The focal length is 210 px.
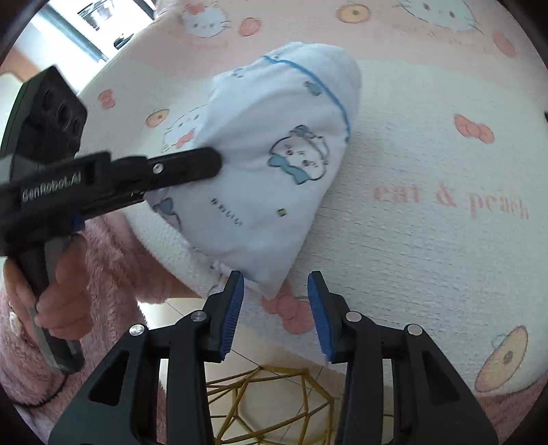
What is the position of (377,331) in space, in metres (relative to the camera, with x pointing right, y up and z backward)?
(0.040, -0.040, -0.066)

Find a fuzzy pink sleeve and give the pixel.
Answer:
(113, 267)

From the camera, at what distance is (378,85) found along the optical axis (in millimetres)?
218

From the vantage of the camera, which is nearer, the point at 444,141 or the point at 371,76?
the point at 444,141

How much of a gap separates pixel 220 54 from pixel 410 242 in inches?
23.70

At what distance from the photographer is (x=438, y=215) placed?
0.141 meters

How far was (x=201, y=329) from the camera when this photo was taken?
2.86 inches

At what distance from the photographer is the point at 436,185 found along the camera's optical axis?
150mm

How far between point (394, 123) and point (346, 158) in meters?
0.080

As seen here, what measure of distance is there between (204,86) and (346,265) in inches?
18.46

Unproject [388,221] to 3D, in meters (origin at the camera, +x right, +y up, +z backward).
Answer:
(0.098, 0.004, -0.161)

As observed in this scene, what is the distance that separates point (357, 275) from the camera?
6.20 inches

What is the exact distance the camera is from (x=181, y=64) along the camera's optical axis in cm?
43.4

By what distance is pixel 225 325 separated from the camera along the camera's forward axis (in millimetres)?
78

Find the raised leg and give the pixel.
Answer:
(274, 164)

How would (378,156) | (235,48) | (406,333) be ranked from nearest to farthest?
(406,333) < (378,156) < (235,48)

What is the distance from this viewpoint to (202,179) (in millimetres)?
124

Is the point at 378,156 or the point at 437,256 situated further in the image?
the point at 378,156

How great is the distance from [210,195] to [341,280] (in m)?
0.120
